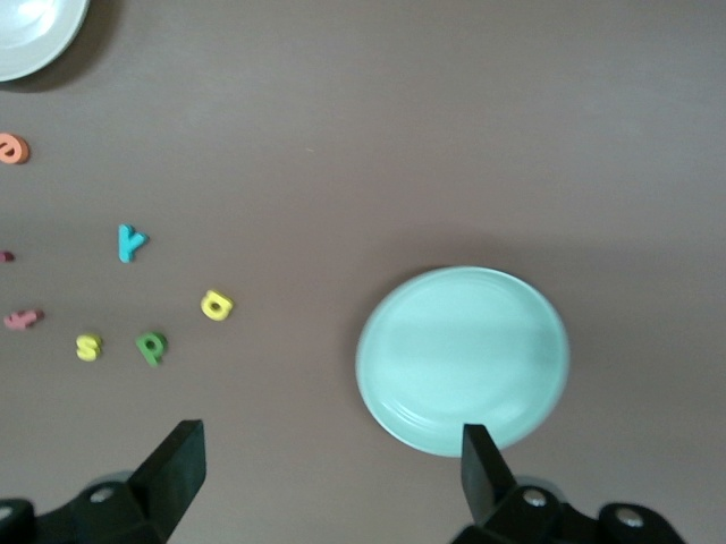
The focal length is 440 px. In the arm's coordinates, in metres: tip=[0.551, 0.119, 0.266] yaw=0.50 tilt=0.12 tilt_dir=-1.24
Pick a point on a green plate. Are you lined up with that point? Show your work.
Green plate: at (463, 360)
Spot straight below the gripper: (357, 271)
Error right in the image ≈ 0.104 m
Error up in the image ≈ -0.092 m
Image right, in the arm's axes = (cos(yaw), sin(yaw)) = (cos(0.50), sin(0.50)) = (0.878, 0.479)
Image up, in the arm's axes = (-sin(yaw), cos(yaw)) = (-0.479, 0.878)
Move = error right × image right + error up × image up = 0.104 × (0.878, 0.479) + (-0.092) × (-0.479, 0.878) = (0.135, -0.031) m
Goal = tip + move = (0.551, 0.119) + (0.135, -0.031) = (0.686, 0.088) m
Distance to move = √(0.135² + (-0.031)²) = 0.139 m
Lined up (within 0.02 m)? 0.139 ≥ 0.02, so no
